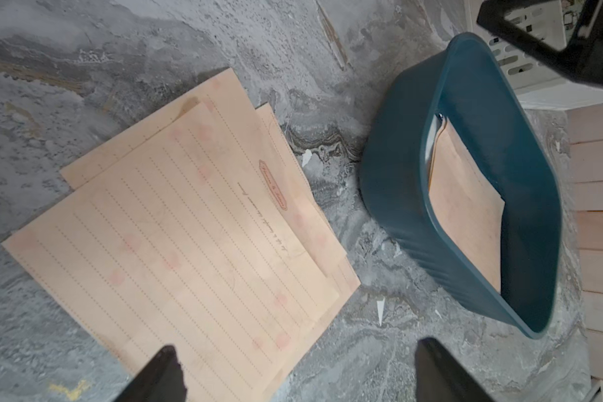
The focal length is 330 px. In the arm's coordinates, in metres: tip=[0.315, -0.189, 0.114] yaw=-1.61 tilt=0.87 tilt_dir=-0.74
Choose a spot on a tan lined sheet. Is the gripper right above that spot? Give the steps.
Tan lined sheet: pixel (167, 254)
Where the gripper would land: (184, 294)
Gap right in the image ~ -0.010 m
Gap up in the image ~ 0.020 m
Image right, in the arm's axes = (cos(yaw), sin(yaw)) = (cos(-1.61), sin(-1.61)) = (-0.039, -0.999)
Image up, in the arm's axes = (-sin(yaw), cos(yaw)) = (0.999, -0.039)
Move = gap right * image right + gap up * image up = -0.010 * (-0.039, -0.999) + 0.020 * (0.999, -0.039) = (0.020, 0.009) m
Target = tip + move = (0.315, -0.189) + (0.020, 0.009) = (0.335, -0.180) m
Distance to move = sqrt(0.020**2 + 0.009**2) = 0.022 m
Lined up (within 0.02 m)? 0.022 >= 0.02, so no
